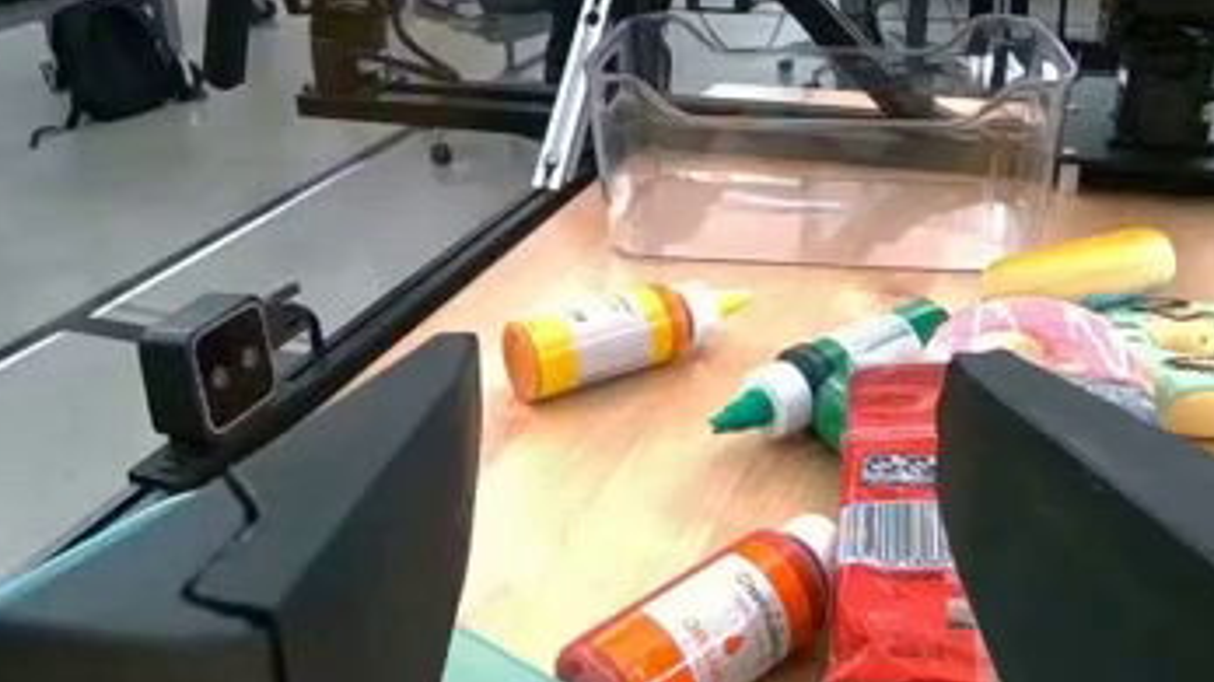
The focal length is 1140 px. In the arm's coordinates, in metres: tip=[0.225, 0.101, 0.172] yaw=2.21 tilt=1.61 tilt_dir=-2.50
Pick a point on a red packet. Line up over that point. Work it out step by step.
Red packet: pixel (904, 512)
Where the gripper would land: below the picture
Error right in the picture: about 0.068 m
Error up in the picture: about 0.187 m
Picture right, in the arm's axes = (cos(yaw), sin(yaw)) = (cos(2.21), sin(2.21)) = (-0.597, 0.803)
Picture up, in the arm's axes = (-sin(yaw), cos(yaw)) = (-0.803, -0.597)
Move = error right * picture right + error up * picture up = 0.068 * (-0.597, 0.803) + 0.187 * (-0.803, -0.597) = (-0.191, -0.057) m
New position = tip + move = (0.225, 0.101) + (-0.191, -0.057) = (0.034, 0.044) m
Distance to move = sqrt((-0.191)^2 + (-0.057)^2) = 0.199 m
Lined up before moving (within 0.02 m)? 0.199 >= 0.02, so no
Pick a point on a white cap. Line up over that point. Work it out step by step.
White cap: pixel (813, 536)
Where the gripper would land: below the picture
Error right in the picture: about 0.044 m
Error up in the picture: about 0.198 m
Picture right, in the arm's axes = (cos(yaw), sin(yaw)) = (cos(2.21), sin(2.21)) = (-0.597, 0.803)
Picture up, in the arm's axes = (-sin(yaw), cos(yaw)) = (-0.803, -0.597)
Move = error right * picture right + error up * picture up = 0.044 * (-0.597, 0.803) + 0.198 * (-0.803, -0.597) = (-0.185, -0.083) m
New position = tip + move = (0.225, 0.101) + (-0.185, -0.083) = (0.040, 0.018) m
Distance to move = sqrt((-0.185)^2 + (-0.083)^2) = 0.203 m
Lined up before moving (within 0.02 m)? 0.203 >= 0.02, so no
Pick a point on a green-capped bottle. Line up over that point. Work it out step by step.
Green-capped bottle: pixel (820, 379)
Where the gripper would land: below the picture
Error right in the picture: about 0.063 m
Error up in the picture: about 0.301 m
Picture right, in the arm's axes = (cos(yaw), sin(yaw)) = (cos(2.21), sin(2.21)) = (-0.597, 0.803)
Picture up, in the arm's axes = (-sin(yaw), cos(yaw)) = (-0.803, -0.597)
Move = error right * picture right + error up * picture up = 0.063 * (-0.597, 0.803) + 0.301 * (-0.803, -0.597) = (-0.279, -0.129) m
New position = tip + move = (0.225, 0.101) + (-0.279, -0.129) = (-0.054, -0.028) m
Distance to move = sqrt((-0.279)^2 + (-0.129)^2) = 0.307 m
Lined up before moving (within 0.02 m)? 0.307 >= 0.02, so no
